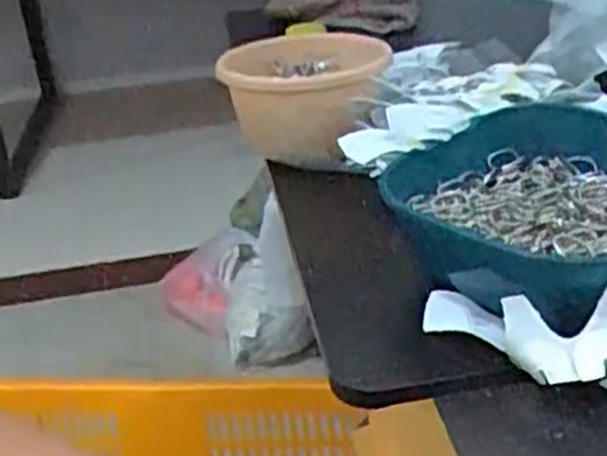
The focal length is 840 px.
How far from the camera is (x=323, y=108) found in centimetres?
78.0

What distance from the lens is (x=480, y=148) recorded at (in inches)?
26.25

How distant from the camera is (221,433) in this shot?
2.872 ft

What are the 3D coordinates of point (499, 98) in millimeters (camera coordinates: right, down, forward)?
(183, -120, 778)

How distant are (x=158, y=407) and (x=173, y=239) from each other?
1302mm

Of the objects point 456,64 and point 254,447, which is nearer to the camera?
point 254,447

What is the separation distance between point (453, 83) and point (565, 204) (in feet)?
0.807

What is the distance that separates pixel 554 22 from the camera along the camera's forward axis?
40.06 inches

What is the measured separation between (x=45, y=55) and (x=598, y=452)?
2.250m

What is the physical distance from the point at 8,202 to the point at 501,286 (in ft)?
6.800

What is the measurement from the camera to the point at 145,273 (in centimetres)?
206.1

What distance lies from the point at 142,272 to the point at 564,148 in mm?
1560

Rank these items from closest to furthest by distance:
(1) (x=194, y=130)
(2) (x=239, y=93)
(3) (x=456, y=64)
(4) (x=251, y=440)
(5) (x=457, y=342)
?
1. (5) (x=457, y=342)
2. (2) (x=239, y=93)
3. (4) (x=251, y=440)
4. (3) (x=456, y=64)
5. (1) (x=194, y=130)

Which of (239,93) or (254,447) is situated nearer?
(239,93)

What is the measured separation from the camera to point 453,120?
0.719 metres

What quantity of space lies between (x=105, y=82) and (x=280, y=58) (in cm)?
140.3

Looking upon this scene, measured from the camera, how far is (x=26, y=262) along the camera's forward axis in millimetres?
2434

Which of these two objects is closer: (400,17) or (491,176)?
(491,176)

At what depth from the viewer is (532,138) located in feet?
2.184

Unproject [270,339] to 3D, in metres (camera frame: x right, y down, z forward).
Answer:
(-0.063, 0.215, 1.634)

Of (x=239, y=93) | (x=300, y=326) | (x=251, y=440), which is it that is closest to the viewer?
(x=239, y=93)

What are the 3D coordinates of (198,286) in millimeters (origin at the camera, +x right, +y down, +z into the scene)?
(-205, 113, 1653)

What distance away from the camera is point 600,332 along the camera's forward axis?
1.625ft
